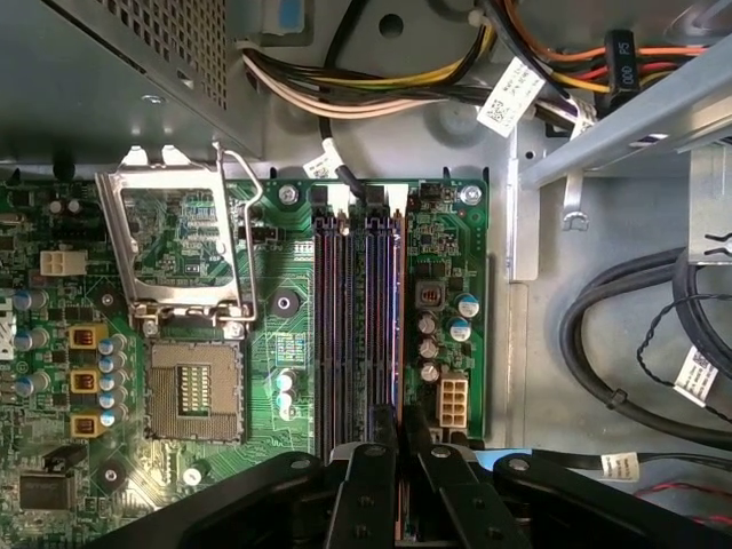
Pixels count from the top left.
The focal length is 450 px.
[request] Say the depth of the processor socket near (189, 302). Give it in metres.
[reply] 0.180 metres.
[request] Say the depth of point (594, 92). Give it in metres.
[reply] 0.151 metres.
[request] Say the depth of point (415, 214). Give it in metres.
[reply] 0.177 metres.
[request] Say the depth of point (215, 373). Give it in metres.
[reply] 0.185 metres.
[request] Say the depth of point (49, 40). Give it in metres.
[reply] 0.084 metres.
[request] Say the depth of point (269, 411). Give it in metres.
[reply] 0.186 metres.
